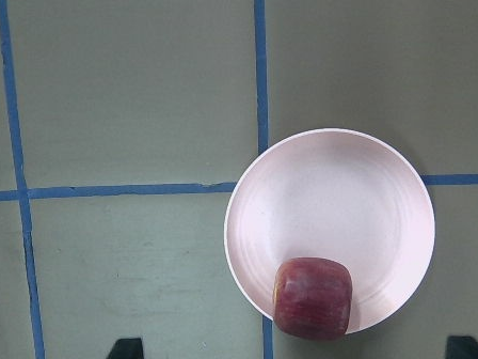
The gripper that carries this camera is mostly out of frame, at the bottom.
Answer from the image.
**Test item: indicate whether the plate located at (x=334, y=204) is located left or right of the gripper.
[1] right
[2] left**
[1] right

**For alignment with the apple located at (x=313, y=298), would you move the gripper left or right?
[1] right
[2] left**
[1] right

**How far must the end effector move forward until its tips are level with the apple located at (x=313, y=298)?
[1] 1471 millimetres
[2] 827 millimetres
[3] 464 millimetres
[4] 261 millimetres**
[4] 261 millimetres

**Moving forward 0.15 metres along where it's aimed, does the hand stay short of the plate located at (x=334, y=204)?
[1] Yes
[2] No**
[1] Yes

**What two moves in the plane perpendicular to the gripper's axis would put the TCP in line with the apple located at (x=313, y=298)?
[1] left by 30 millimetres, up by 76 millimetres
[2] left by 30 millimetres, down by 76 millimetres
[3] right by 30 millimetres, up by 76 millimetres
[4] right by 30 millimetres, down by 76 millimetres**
[4] right by 30 millimetres, down by 76 millimetres

